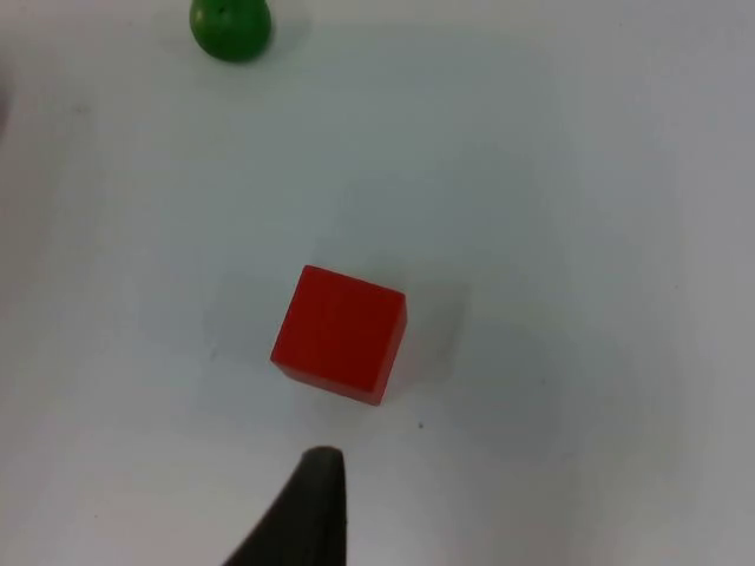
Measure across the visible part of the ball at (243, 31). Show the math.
True size: about 4.6 cm
Opposite edges: (191, 31), (273, 31)
Size in pixels = 273 - 191 = 82 px
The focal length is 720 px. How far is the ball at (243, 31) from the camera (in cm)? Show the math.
Distance = focal length * true size / size in pixels = 720 * 4.6 / 82 = 40.4 cm
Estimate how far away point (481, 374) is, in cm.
36.5
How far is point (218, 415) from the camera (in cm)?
36.6
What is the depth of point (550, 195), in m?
0.392
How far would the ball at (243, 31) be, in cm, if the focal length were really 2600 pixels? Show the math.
Distance = focal length * true size / size in pixels = 2600 * 4.6 / 82 = 145.9 cm
